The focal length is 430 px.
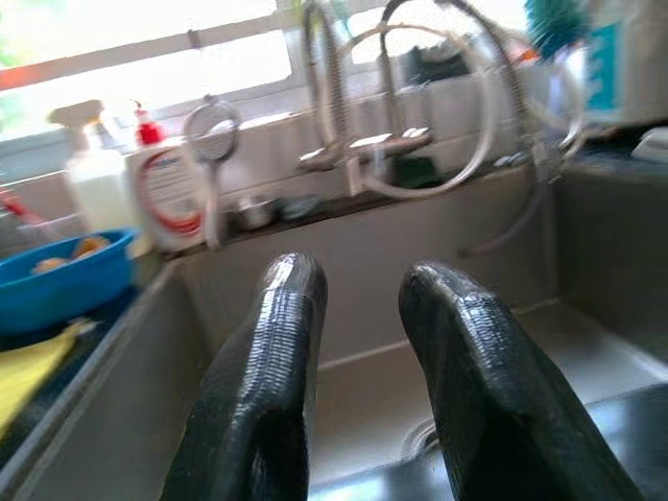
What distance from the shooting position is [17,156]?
58.5 cm

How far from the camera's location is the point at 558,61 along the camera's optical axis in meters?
0.460

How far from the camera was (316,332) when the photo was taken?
7.9 centimetres

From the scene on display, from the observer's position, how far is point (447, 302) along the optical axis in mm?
76

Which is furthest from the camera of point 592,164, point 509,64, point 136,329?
point 592,164

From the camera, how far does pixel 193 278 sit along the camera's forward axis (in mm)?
533

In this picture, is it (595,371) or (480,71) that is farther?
(480,71)

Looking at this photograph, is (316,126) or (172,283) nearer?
(172,283)

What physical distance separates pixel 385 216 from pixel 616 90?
31.7cm

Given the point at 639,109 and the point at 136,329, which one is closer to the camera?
the point at 136,329

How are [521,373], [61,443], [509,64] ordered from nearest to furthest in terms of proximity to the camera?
1. [521,373]
2. [61,443]
3. [509,64]

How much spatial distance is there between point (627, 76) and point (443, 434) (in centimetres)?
57.5

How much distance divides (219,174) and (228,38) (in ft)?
0.574

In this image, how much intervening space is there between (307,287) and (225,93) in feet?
1.986

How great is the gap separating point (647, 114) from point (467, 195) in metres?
0.224

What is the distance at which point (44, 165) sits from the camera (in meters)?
0.586

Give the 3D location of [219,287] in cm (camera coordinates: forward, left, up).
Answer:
(54.6, 15.2, -4.8)

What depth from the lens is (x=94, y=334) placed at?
34.4 cm

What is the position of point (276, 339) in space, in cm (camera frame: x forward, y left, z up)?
(6.4, 0.9, -1.4)

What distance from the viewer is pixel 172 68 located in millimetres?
543

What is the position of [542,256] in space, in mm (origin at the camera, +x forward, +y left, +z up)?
(605, -294, -9)

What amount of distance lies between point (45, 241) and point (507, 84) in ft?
1.879

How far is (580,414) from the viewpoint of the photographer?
5.9cm
